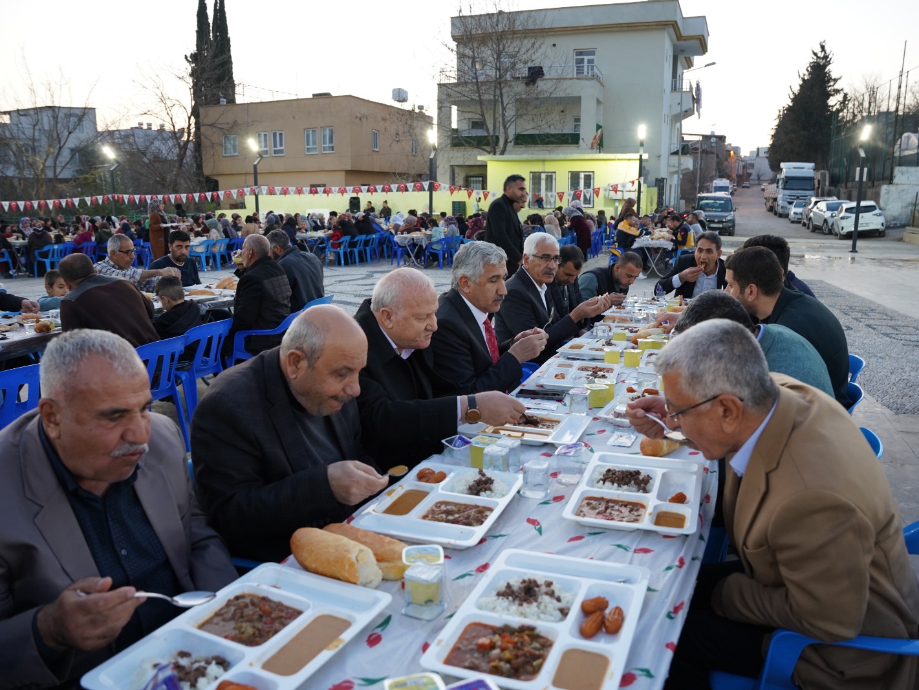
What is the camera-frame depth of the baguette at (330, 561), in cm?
199.3
